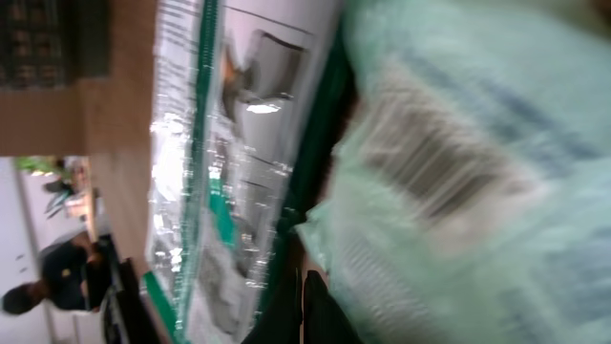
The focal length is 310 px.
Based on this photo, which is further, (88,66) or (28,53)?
(88,66)

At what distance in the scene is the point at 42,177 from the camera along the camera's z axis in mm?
2055

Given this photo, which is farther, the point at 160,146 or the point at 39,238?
the point at 39,238

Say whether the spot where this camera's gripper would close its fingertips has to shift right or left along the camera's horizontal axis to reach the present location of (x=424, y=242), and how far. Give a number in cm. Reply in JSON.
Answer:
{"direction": "right", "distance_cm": 2.7}

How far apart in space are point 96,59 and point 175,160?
0.260 meters

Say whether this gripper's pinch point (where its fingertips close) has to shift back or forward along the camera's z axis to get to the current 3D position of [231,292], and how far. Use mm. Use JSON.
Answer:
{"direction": "forward", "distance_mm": 33}

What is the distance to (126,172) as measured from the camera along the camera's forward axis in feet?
1.122

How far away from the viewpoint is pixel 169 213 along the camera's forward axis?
18.4 centimetres

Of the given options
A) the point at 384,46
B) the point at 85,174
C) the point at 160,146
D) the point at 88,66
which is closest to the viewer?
the point at 384,46

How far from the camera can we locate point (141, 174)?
0.938 ft

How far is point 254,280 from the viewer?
11.2 cm

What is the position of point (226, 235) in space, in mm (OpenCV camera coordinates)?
(-30, 26, 124)

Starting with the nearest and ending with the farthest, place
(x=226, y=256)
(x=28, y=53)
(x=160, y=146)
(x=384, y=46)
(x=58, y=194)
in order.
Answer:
(x=384, y=46) → (x=226, y=256) → (x=160, y=146) → (x=28, y=53) → (x=58, y=194)

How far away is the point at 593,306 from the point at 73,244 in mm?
2820

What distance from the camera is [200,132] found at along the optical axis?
0.454ft

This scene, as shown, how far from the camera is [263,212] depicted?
0.334 ft

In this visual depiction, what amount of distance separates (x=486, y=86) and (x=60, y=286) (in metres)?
2.841

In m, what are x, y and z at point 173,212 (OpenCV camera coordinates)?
(-0.074, 0.024, 0.178)

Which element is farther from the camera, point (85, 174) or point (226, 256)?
point (85, 174)

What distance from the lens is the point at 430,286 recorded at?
0.068 meters

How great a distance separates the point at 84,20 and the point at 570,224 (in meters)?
0.408

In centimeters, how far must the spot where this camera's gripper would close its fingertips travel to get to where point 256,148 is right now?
4.5

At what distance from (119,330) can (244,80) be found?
13.36 inches

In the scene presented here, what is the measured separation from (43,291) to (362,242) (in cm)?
286.5

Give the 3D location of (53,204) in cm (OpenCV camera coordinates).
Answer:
(-162.7, 21.4, 200.6)

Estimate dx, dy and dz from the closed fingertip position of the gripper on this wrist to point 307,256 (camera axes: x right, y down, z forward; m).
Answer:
(0.002, -0.006, 0.010)

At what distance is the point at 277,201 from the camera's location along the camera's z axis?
97 millimetres
